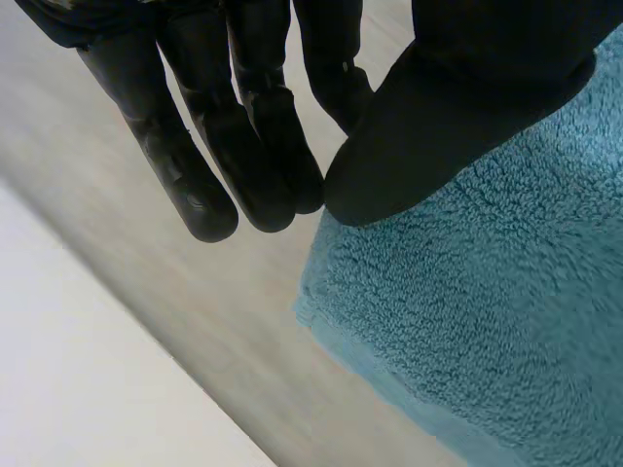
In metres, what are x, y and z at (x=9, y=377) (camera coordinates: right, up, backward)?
(-0.412, -0.192, -0.515)

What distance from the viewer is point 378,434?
1.697 ft

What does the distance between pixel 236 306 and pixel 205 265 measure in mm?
76

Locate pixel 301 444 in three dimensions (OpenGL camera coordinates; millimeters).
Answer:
(-16, -288, -527)

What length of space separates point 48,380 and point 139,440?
0.503ft

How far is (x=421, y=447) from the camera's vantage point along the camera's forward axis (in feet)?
1.67

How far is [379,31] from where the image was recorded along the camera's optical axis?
54.7cm

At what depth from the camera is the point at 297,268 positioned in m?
0.54

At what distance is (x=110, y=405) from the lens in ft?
1.66

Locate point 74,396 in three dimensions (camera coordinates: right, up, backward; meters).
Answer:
(-0.321, -0.216, -0.510)

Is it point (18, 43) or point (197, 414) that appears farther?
point (18, 43)

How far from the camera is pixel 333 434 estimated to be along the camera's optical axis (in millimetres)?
524

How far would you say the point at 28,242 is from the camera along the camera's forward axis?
1.829ft

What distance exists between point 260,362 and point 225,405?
0.08 m

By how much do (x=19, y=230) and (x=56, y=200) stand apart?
0.217 ft

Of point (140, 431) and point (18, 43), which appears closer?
point (140, 431)

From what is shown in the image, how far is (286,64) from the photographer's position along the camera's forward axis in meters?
0.56

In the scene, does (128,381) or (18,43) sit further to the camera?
(18,43)

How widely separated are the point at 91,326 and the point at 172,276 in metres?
0.12

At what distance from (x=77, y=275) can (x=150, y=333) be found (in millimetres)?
133

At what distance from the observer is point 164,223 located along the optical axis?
0.57 m
